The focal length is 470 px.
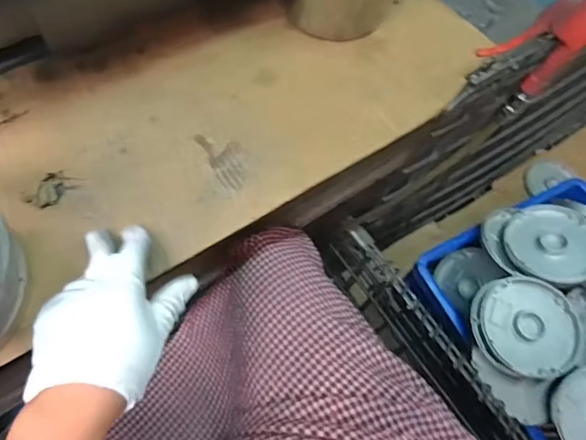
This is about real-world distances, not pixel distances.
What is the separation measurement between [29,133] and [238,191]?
0.753 feet

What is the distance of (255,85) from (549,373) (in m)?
0.61

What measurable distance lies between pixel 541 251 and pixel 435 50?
0.43m

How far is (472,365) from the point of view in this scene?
30.16 inches

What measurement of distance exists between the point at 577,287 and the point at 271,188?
1.984 ft

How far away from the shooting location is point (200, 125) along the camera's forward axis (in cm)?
48.0

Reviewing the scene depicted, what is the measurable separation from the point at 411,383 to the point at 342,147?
0.813ft

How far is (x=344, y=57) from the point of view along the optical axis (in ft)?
1.78

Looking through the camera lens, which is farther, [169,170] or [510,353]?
[510,353]

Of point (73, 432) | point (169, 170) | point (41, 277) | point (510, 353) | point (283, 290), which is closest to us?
point (73, 432)

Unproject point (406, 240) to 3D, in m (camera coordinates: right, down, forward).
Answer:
(0.257, 0.040, 1.119)

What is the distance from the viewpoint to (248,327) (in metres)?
0.54

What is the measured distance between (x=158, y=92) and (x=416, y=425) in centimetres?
41.6

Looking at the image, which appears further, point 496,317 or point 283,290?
point 496,317

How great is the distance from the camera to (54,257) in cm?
41.4

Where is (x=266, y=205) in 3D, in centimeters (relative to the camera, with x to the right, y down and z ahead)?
(-2.7, -1.6, 45.8)

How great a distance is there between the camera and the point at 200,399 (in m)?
0.63

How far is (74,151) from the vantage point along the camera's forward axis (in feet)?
1.50

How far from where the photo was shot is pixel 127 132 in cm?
47.1

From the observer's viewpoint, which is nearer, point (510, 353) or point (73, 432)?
point (73, 432)

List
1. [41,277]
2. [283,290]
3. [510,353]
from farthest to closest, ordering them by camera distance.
[510,353]
[283,290]
[41,277]

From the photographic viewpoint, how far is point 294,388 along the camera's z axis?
1.630 ft

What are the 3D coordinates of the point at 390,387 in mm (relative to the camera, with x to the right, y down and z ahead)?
(93, 160, 492)
